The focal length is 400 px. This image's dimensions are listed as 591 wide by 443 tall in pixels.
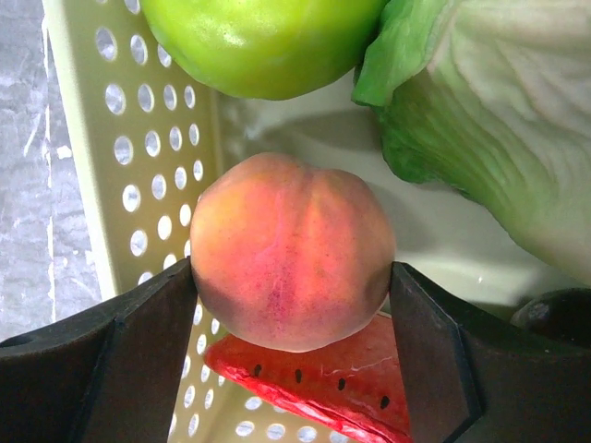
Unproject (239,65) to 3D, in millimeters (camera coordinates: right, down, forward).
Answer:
(-15, -43, 111)

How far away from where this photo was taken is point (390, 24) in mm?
106

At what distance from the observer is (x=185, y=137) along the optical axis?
6.13 inches

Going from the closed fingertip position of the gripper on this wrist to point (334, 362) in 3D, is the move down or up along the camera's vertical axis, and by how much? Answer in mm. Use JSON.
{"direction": "down", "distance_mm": 41}

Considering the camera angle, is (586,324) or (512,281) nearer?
(586,324)

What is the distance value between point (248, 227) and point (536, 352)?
0.080 metres

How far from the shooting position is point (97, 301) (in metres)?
0.229

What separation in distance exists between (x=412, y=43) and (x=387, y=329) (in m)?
0.126

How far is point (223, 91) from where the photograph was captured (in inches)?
4.94

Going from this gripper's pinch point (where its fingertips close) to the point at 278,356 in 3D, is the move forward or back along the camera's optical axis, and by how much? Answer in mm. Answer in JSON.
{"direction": "forward", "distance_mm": 21}

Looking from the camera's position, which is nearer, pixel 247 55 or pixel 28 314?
pixel 247 55

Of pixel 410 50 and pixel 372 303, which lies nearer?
pixel 410 50

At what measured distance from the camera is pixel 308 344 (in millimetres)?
128

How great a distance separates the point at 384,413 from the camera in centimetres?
15.2

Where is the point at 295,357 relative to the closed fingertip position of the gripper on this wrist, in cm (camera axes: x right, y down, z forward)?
(-0.1, 4.0, 2.0)

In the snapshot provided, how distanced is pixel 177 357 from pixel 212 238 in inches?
1.47

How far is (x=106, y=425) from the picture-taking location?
0.080 metres

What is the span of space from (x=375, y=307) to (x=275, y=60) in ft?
0.270

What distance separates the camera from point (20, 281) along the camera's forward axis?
0.767 ft

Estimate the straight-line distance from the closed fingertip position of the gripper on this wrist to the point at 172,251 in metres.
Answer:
0.046

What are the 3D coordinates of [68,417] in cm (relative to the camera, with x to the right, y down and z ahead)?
(-3.8, 3.3, 6.8)

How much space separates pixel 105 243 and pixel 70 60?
0.161 ft

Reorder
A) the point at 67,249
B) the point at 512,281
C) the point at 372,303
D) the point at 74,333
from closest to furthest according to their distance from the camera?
the point at 74,333 → the point at 372,303 → the point at 512,281 → the point at 67,249

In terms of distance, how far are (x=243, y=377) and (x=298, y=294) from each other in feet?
0.221

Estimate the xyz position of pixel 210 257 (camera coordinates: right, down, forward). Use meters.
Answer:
(-0.026, 0.011, 0.122)

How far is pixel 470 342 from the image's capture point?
0.073 m

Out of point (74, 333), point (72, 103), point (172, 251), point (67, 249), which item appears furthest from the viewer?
point (67, 249)
